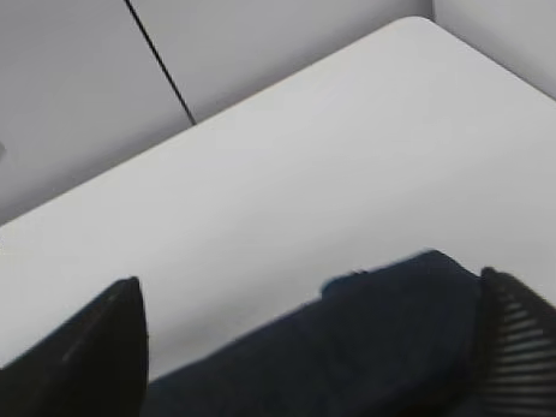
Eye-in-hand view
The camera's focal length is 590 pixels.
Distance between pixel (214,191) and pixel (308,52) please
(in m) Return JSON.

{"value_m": 0.22}

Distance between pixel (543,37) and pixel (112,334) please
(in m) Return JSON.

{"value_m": 0.53}

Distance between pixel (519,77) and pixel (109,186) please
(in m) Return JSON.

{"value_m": 0.45}

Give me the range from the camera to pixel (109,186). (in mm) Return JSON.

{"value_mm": 648}

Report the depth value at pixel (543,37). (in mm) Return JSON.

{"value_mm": 520}

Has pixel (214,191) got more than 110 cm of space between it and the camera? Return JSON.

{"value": false}

